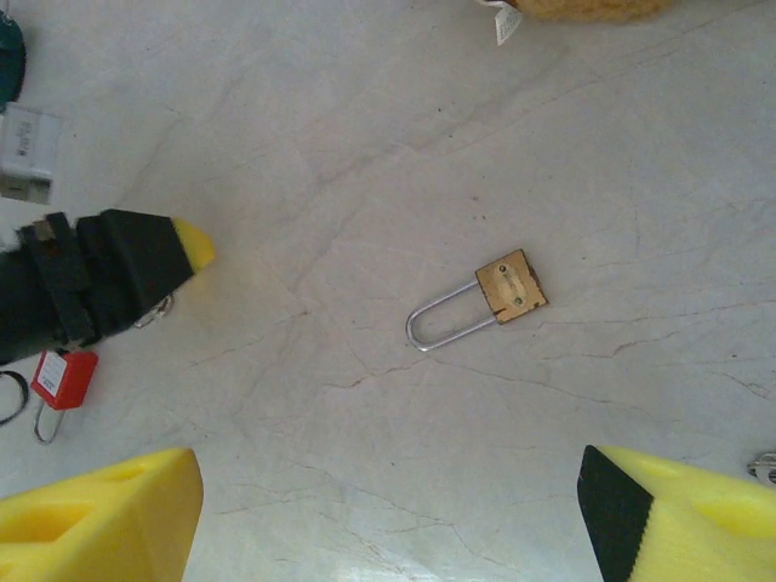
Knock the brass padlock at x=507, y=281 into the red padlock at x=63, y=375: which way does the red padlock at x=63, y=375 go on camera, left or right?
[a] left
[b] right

[a] left

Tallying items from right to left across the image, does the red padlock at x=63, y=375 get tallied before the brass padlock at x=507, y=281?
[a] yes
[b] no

[b] no

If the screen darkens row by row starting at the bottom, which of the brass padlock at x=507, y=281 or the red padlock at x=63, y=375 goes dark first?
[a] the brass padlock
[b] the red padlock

[b] the red padlock

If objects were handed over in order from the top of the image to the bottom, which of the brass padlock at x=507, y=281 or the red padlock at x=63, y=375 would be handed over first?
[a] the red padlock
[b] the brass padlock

[b] the brass padlock

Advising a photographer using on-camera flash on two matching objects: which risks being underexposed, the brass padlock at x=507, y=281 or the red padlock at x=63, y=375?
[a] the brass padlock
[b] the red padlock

[b] the red padlock

